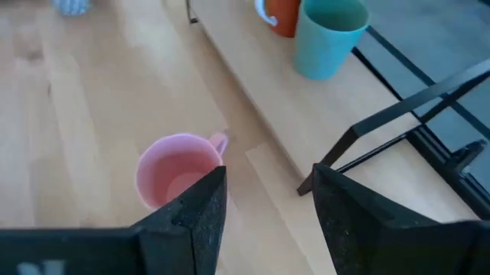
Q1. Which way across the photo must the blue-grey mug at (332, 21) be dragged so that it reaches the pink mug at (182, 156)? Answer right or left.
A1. Left.

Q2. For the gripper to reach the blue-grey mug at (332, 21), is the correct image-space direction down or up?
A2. Up.

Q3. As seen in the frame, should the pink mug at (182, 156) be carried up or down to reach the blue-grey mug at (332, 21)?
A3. Up.

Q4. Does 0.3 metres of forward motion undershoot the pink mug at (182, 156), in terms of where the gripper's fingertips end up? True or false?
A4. False.

